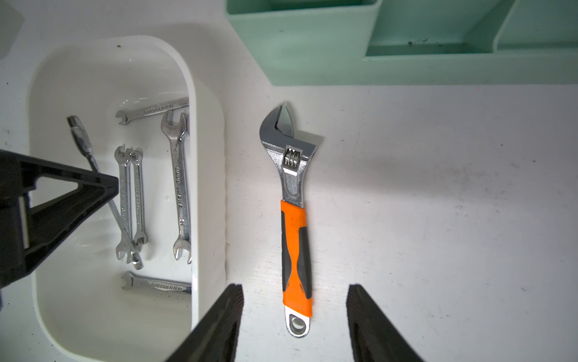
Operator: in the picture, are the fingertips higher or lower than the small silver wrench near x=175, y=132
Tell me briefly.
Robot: In the picture, the fingertips appear lower than the small silver wrench near x=175, y=132.
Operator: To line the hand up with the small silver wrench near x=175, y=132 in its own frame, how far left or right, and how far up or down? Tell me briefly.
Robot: Move the gripper 4.8 inches left and 1.3 inches up.
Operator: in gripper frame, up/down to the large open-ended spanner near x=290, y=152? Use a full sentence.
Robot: From the hand camera's perspective, the large open-ended spanner near x=290, y=152 is offset from the gripper centerline by 1.0 inches up.
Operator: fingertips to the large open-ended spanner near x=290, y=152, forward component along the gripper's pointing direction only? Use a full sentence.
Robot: Along the tool axis, the large open-ended spanner near x=290, y=152 sits beyond the tool tip by 4.4 inches.
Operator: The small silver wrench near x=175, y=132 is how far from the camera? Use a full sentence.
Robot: The photo places the small silver wrench near x=175, y=132 at a depth of 8.4 inches.
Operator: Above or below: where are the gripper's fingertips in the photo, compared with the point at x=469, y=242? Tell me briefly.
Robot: The gripper's fingertips appear below the point at x=469, y=242 in the photo.
